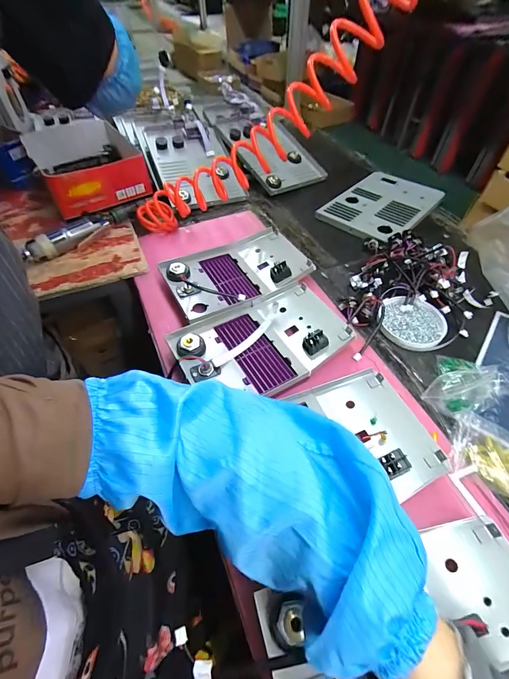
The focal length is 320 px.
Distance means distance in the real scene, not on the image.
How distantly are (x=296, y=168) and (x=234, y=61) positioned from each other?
5.215 ft

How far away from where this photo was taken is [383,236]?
25.30 inches

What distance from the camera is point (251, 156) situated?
0.824 m

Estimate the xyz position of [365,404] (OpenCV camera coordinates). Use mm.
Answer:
(137, 80, 391)

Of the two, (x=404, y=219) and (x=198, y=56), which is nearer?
(x=404, y=219)

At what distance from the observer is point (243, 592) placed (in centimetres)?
28.7

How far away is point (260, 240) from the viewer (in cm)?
61.1

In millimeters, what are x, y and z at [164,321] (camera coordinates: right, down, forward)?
(-144, -28, 511)

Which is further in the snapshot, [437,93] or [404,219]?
[437,93]

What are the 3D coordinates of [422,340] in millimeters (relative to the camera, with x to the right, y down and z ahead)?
(253, 2, 481)

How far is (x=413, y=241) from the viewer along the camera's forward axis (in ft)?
1.947

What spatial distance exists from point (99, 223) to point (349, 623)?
697mm

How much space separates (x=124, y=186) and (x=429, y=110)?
816 mm

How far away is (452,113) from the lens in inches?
31.48

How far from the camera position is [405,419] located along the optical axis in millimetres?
369

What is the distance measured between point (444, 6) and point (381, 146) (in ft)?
1.375

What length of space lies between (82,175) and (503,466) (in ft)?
2.749

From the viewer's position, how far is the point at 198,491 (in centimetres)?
21.3

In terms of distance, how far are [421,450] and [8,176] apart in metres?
1.063

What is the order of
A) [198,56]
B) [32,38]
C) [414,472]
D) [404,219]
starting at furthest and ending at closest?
[198,56], [404,219], [32,38], [414,472]

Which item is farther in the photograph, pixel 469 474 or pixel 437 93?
pixel 437 93

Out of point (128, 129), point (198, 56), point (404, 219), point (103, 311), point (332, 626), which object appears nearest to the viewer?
point (332, 626)

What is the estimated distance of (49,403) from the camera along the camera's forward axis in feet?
0.626
